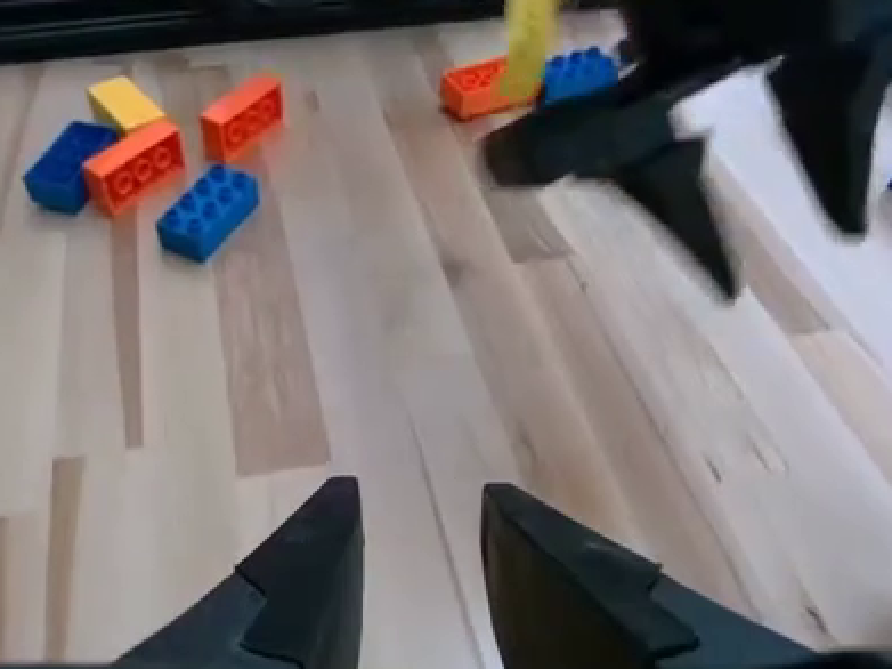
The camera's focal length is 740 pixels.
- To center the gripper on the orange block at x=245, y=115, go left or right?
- The orange block at x=245, y=115? left.
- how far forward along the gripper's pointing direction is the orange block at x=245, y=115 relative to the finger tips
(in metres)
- 0.436 m forward.
